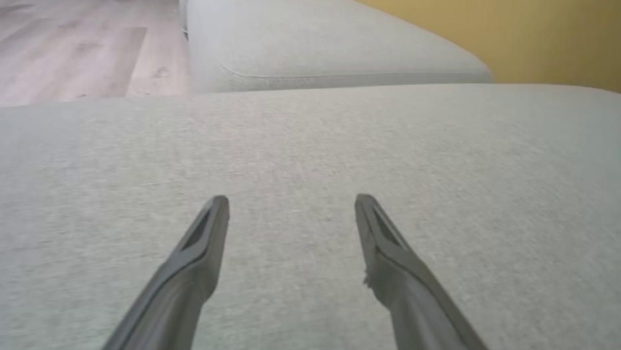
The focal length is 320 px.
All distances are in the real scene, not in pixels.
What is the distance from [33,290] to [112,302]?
33 mm

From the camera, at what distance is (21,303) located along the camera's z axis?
11.2cm

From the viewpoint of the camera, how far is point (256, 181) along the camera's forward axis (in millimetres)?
185

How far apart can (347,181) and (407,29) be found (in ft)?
2.18

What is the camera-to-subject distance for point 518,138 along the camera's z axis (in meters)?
0.26

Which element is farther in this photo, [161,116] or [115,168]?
[161,116]

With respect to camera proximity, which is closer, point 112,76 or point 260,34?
point 260,34

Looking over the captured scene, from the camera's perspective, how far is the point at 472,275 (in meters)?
0.15

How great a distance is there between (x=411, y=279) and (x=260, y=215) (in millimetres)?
100

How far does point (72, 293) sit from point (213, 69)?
0.46 metres

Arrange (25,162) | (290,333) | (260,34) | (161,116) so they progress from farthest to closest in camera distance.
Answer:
1. (260,34)
2. (161,116)
3. (25,162)
4. (290,333)

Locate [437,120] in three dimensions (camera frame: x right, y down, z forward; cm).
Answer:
(10.7, -4.5, 27.7)

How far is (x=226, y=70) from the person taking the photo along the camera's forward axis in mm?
496

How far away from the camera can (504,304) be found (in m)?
0.14

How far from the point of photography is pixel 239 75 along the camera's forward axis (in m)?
0.48

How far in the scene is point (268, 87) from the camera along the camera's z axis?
1.575ft

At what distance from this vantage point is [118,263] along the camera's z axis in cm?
13.1

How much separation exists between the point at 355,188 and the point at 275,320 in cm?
9.2

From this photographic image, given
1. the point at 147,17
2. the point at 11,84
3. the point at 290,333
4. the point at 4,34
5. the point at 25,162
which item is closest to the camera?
the point at 290,333

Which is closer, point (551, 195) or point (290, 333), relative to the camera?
point (290, 333)

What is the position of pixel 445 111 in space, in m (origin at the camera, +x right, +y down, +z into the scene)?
(0.124, -0.059, 0.302)

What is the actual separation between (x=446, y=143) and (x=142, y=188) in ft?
0.68

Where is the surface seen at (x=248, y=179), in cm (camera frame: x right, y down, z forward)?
(-3.6, 0.3, 18.5)
